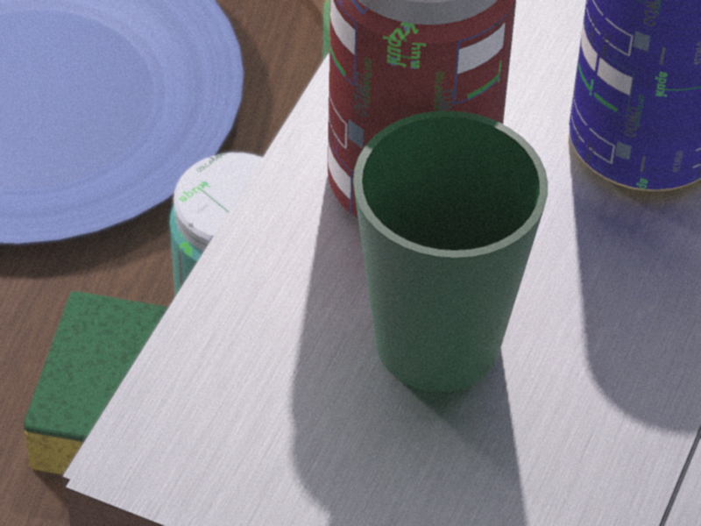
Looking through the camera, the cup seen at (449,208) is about 85.4 cm away.
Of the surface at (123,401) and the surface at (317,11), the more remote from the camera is the surface at (317,11).
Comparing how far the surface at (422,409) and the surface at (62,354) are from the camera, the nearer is the surface at (422,409).
